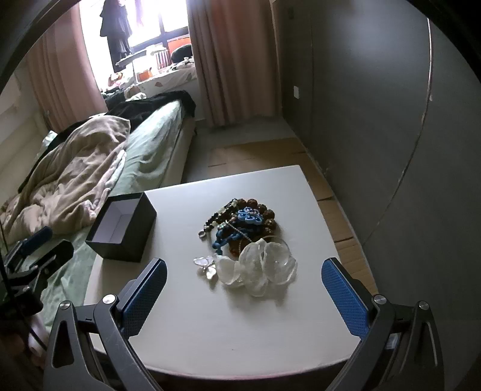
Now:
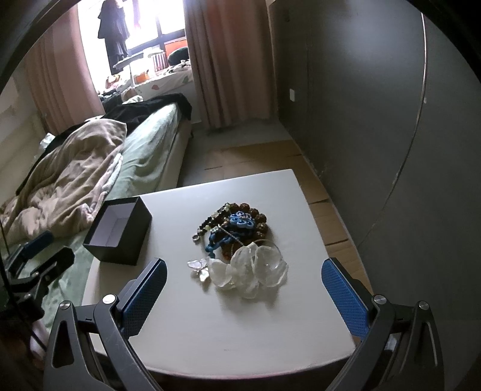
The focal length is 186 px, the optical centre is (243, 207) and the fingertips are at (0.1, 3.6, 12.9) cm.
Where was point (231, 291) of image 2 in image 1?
[239, 289]
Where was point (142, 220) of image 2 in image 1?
[146, 217]
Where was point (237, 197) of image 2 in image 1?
[244, 193]
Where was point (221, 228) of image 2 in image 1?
[229, 224]
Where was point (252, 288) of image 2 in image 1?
[261, 286]
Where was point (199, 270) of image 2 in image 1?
[205, 267]
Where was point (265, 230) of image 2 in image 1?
[273, 226]
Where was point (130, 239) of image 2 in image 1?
[134, 236]
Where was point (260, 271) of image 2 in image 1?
[269, 268]
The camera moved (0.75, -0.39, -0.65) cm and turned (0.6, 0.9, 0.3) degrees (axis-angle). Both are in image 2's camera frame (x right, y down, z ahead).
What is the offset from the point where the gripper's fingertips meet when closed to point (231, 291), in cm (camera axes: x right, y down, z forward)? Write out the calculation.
Same point in image 1: (239, 289)
Lens distortion: small
Corrected for the turn = (239, 289) rotated by (-0.6, -0.9, -0.3) degrees = (236, 291)
Shift in x = 236 - 231 = 5 px, too small to triangulate
Depth by eye ≈ 23.3 cm
Right of the camera ≈ -1.6 cm
Down from the camera ≈ 11.4 cm
From the fingertips = (right, down, depth) - fingertips = (-1.6, 11.4, 23.3) - (0.1, 3.6, 12.9) = (-1.7, 7.8, 10.4) cm
Between the fingers? no
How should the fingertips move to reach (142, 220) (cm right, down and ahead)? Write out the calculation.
Same point in image 1: (146, 217)
Lens distortion: too large to triangulate
Depth by eye ≈ 30.9 cm
Right of the camera ≈ -18.7 cm
Down from the camera ≈ 2.5 cm
From the fingertips = (right, down, depth) - fingertips = (-18.7, 2.5, 30.9) - (0.1, 3.6, 12.9) = (-18.8, -1.1, 18.0) cm
Between the fingers? no
